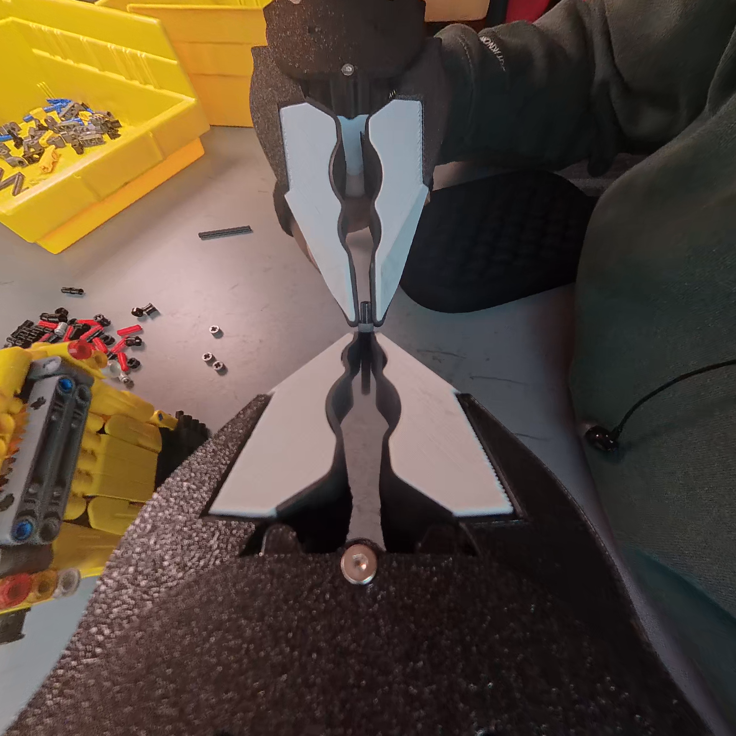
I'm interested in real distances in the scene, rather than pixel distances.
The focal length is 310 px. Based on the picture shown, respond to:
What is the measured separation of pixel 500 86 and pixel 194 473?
0.311 meters

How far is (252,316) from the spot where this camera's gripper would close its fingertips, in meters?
0.130

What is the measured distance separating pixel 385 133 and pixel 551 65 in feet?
0.632

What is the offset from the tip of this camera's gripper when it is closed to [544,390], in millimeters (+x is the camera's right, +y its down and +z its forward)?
(117, 29, 51)

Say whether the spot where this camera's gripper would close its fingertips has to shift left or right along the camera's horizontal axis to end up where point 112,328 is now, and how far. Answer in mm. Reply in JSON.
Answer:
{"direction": "left", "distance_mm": 200}

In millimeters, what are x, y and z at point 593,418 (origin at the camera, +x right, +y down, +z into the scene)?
(127, 28, 174)

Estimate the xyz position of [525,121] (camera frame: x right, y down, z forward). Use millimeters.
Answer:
(126, -196, 246)

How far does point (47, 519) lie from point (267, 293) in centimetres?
19.0

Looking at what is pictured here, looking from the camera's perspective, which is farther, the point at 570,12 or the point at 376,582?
the point at 570,12

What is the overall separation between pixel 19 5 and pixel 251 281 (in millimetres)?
428

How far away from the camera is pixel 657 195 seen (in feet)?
0.543

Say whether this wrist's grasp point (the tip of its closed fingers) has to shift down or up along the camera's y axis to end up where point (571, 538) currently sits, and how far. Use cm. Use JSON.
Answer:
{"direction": "down", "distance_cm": 4.7}

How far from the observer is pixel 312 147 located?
138mm

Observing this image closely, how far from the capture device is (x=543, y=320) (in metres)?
0.230

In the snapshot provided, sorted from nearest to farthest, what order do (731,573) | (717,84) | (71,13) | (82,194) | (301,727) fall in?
(301,727)
(731,573)
(717,84)
(82,194)
(71,13)

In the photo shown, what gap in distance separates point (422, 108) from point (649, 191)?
0.136 m

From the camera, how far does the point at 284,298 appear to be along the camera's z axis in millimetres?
250

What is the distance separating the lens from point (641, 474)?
0.148 meters

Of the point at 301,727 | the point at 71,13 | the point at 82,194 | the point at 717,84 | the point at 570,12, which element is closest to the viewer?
the point at 301,727

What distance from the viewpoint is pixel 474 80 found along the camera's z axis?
0.218 metres

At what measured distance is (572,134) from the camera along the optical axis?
0.838 feet

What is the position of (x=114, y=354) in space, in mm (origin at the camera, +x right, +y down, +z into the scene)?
(-186, -10, 226)

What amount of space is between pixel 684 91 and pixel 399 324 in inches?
9.70

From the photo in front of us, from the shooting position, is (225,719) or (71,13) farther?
(71,13)

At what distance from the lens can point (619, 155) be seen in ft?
0.951

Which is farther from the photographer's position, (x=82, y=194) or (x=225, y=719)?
(x=82, y=194)

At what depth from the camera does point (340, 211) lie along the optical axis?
135mm
